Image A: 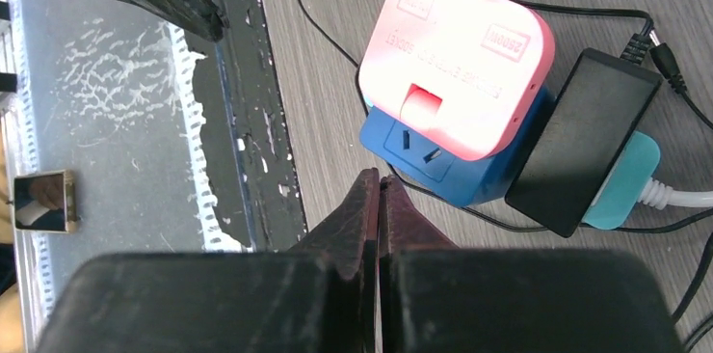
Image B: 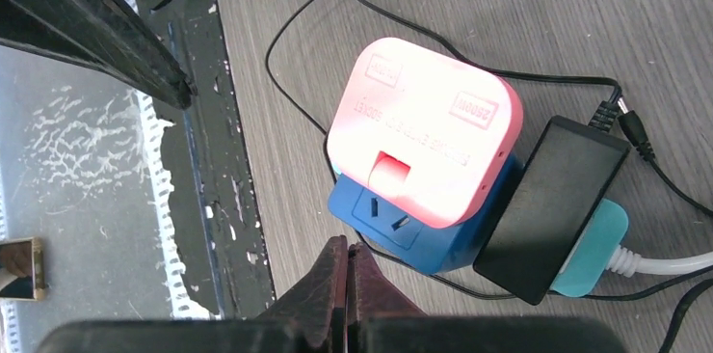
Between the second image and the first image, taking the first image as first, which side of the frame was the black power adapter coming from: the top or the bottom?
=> the top
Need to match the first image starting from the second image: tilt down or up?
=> down
